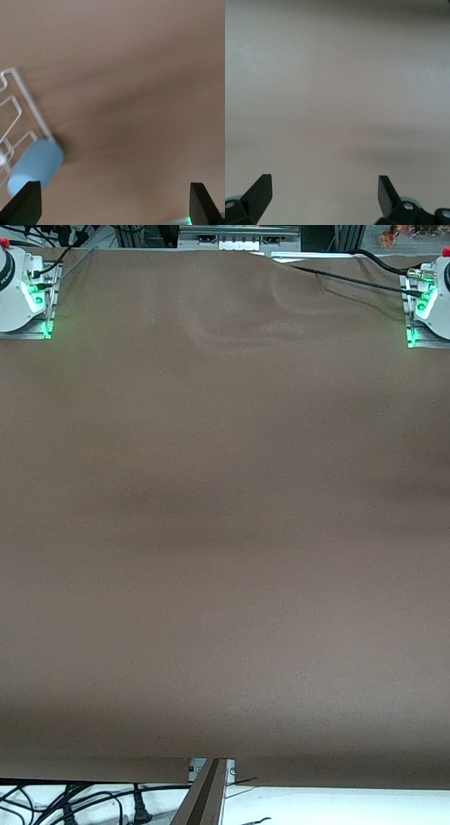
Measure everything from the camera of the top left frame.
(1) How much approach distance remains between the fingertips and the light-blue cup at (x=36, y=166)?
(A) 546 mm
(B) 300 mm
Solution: B
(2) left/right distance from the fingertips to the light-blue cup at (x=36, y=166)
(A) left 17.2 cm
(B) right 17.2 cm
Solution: A
